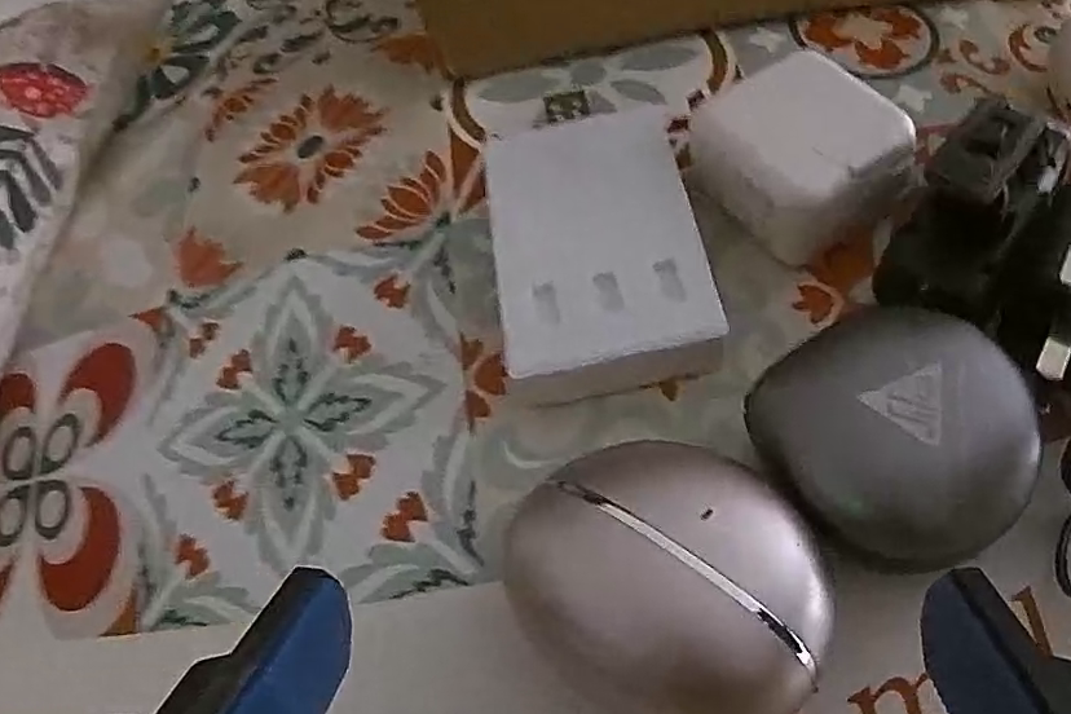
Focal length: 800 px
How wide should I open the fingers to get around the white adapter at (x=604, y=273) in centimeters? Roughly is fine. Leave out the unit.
5
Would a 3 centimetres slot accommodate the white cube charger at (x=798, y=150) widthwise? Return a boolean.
False
